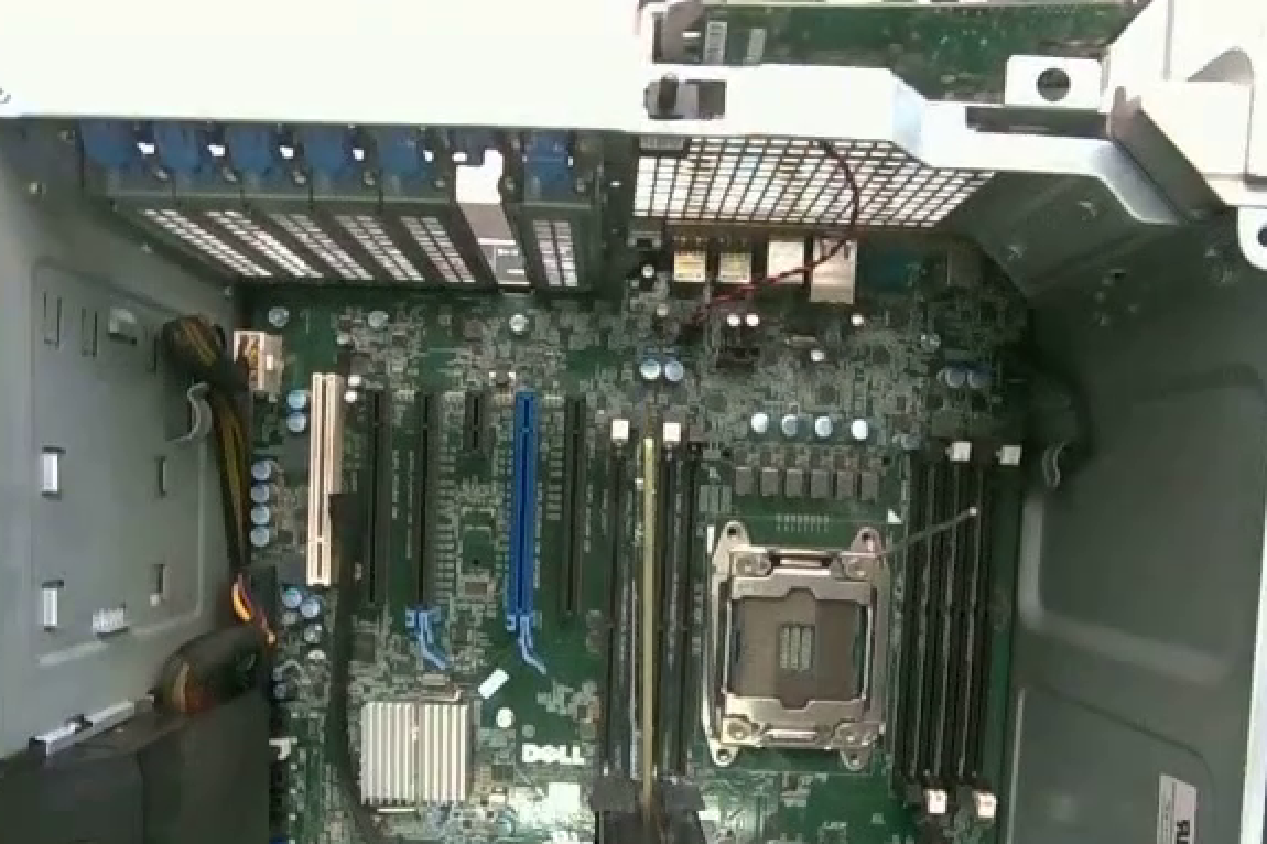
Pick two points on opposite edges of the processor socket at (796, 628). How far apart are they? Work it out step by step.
Physical size ≈ 8.4 cm
Edges: (793, 748), (799, 547)
Apparent size = sqrt((799 - 793)^2 + (748 - 547)^2) = 201 px
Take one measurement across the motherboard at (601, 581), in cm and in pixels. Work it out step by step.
Physical size ≈ 30.7 cm
Edges: (278, 596), (1012, 563)
Apparent size = sqrt((1012 - 278)^2 + (596 - 563)^2) = 735 px
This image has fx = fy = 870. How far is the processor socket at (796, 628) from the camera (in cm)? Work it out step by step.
Depth = focal length * physical size / apparent size = 870 * 8.4 / 201 = 36.4 cm
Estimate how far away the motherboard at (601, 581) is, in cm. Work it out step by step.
Depth = focal length * physical size / apparent size = 870 * 30.7 / 735 = 36.3 cm
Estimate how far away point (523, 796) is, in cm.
37.0
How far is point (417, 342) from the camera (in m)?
0.362
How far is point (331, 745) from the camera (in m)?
0.370
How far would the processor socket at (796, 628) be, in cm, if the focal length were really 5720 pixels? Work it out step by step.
Depth = focal length * physical size / apparent size = 5720 * 8.4 / 201 = 239.0 cm
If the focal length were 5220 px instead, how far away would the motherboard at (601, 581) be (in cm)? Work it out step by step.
Depth = focal length * physical size / apparent size = 5220 * 30.7 / 735 = 218.0 cm
